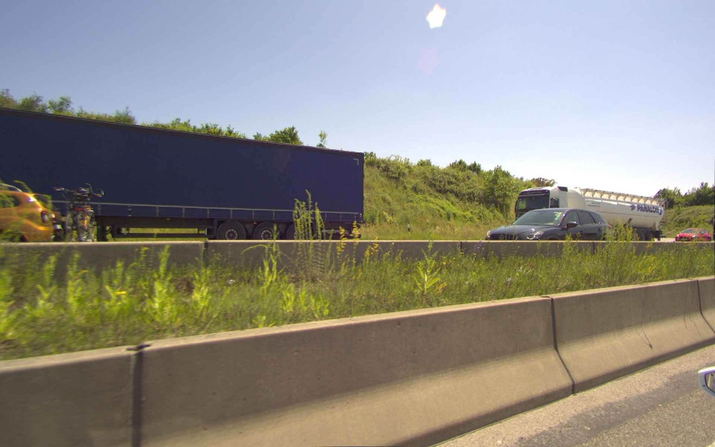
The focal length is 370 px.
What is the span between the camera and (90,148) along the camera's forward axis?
444 inches

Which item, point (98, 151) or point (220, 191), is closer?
point (98, 151)

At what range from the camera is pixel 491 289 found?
3.87 metres

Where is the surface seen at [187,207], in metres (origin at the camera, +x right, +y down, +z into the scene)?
(-5.95, -0.63, 12.65)

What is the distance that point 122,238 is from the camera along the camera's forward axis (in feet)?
10.9

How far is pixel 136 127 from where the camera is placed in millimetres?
11886

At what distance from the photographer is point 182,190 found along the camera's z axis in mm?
12561

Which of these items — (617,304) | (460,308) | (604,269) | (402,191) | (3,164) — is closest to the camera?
(460,308)

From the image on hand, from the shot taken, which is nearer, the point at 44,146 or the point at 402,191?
the point at 44,146

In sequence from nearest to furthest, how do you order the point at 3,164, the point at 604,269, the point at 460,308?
the point at 460,308
the point at 604,269
the point at 3,164

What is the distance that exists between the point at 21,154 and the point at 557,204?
2539 centimetres

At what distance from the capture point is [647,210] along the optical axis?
29030 mm

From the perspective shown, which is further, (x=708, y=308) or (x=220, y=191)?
(x=220, y=191)

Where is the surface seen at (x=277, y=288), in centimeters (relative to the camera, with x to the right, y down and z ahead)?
(-71, 51, 314)

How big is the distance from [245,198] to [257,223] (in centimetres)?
127

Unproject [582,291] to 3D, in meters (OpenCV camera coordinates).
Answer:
(2.37, 0.66, 3.91)

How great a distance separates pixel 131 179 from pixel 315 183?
6.44 metres

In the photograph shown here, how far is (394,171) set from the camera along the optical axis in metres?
38.7

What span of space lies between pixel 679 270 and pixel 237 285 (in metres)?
6.59

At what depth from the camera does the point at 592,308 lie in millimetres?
4026

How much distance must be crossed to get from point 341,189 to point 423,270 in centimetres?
1214

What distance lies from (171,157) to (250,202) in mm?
2982

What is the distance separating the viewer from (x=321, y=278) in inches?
138
